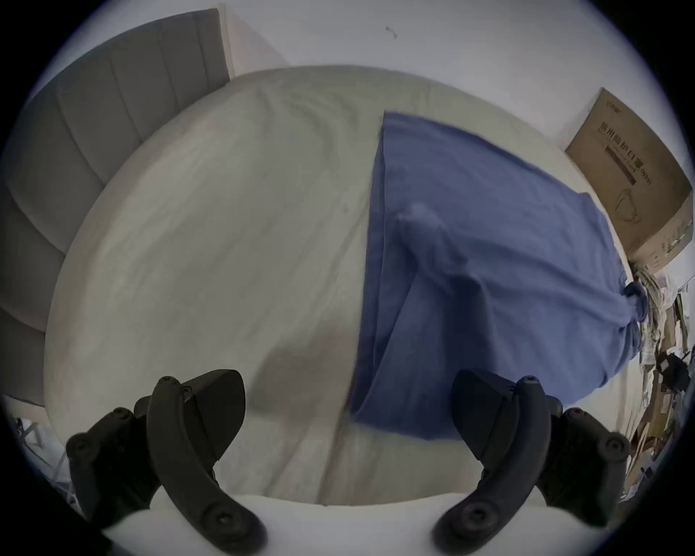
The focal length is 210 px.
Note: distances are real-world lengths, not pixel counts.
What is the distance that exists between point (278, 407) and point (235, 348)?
0.136ft

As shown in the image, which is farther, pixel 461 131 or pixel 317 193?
pixel 461 131

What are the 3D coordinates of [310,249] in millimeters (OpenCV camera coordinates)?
(-25, -19, 134)

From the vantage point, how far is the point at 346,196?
15.6 centimetres

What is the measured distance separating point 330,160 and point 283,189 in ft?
0.18

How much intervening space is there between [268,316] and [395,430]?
0.320 ft

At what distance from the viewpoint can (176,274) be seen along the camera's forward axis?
4.75 inches

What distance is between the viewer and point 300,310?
0.383 ft

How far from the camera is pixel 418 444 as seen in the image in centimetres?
8.9

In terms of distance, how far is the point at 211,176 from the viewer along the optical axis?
0.17 m

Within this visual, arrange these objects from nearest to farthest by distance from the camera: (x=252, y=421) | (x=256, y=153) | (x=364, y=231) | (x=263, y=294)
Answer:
(x=252, y=421) < (x=263, y=294) < (x=364, y=231) < (x=256, y=153)

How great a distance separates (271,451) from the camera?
8.1 centimetres

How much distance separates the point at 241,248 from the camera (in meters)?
0.13

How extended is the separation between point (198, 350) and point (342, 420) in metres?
0.10

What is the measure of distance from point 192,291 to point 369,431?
0.466ft

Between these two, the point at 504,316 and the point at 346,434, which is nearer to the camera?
the point at 346,434

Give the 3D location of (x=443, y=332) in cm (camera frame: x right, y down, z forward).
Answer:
(6.0, 3.4, 11.8)

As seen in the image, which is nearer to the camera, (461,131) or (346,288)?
(346,288)

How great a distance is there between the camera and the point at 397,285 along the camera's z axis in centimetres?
12.7

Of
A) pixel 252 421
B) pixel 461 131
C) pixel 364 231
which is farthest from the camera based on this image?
pixel 461 131

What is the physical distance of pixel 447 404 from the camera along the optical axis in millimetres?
97

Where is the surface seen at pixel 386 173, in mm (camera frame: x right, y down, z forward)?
(35, -97, 171)

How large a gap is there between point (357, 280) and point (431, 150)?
19.2 centimetres
